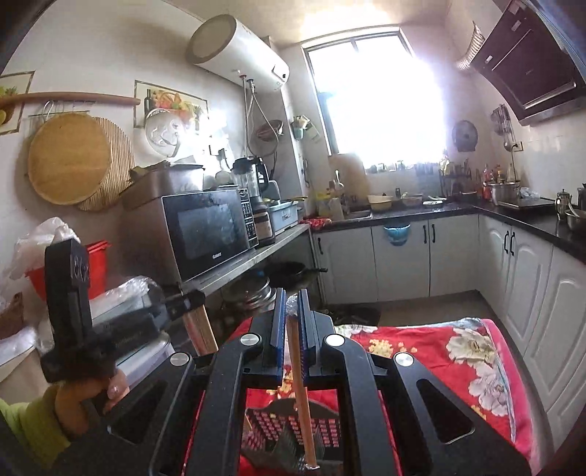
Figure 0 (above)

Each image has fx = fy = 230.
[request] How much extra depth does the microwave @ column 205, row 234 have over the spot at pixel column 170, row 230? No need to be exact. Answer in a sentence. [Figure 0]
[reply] My estimate is 13 centimetres.
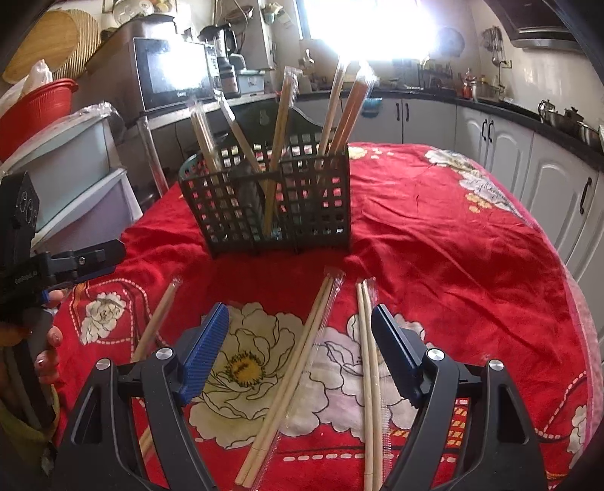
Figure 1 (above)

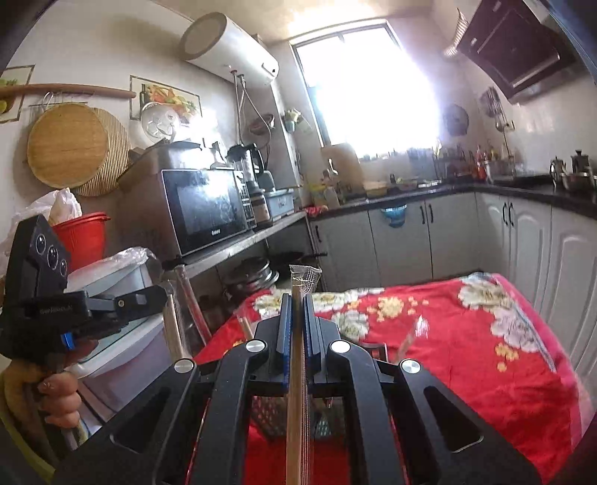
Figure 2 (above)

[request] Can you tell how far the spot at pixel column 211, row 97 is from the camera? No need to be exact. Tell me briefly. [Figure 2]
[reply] Depth: 133 centimetres.
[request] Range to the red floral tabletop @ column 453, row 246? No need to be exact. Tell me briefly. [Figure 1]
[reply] About 21 centimetres.
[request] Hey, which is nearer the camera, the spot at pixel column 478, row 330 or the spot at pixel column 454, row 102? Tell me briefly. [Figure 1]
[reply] The spot at pixel column 478, row 330, I think.
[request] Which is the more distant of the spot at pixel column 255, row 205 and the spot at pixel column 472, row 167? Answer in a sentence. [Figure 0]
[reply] The spot at pixel column 472, row 167 is farther.
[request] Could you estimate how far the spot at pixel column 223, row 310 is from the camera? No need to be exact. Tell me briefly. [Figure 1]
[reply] Around 11 centimetres.
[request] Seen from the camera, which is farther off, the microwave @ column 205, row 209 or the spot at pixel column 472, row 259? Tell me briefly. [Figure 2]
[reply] The spot at pixel column 472, row 259, I'd say.
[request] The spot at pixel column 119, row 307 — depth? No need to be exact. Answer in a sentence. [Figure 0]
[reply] The depth is 39 centimetres.
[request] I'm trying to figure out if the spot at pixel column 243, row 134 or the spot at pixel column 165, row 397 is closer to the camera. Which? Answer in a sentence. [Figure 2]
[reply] I'd say the spot at pixel column 165, row 397.
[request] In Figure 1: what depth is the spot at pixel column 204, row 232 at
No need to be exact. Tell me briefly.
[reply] Close to 26 centimetres.
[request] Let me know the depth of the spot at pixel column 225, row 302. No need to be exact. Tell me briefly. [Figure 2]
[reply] Depth: 98 centimetres.
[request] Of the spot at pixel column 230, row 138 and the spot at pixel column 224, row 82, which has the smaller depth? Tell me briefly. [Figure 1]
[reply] The spot at pixel column 230, row 138.
